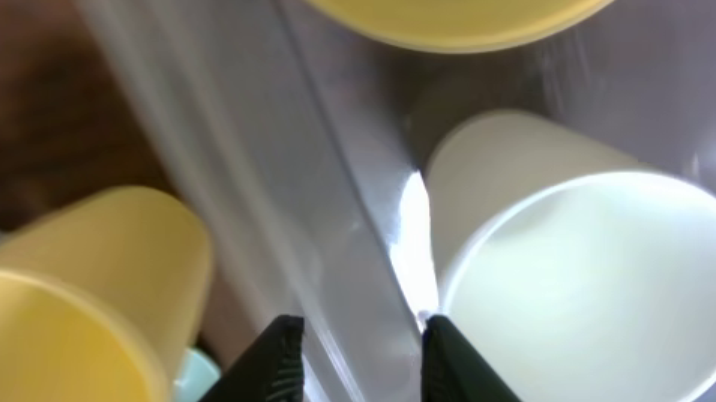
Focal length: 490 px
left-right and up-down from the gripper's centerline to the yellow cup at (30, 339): 11 cm to the left, 5 cm down
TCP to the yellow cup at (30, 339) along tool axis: 5 cm
